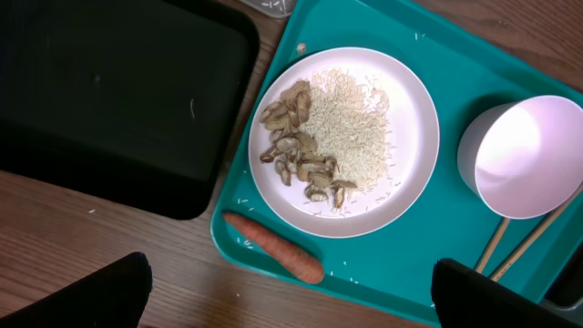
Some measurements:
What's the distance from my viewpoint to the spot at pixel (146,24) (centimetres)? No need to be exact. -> About 26 cm
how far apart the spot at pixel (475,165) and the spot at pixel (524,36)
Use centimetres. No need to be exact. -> About 15 cm
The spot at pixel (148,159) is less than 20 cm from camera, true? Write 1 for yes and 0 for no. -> 0
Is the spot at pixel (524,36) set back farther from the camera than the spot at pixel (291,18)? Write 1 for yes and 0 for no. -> 1
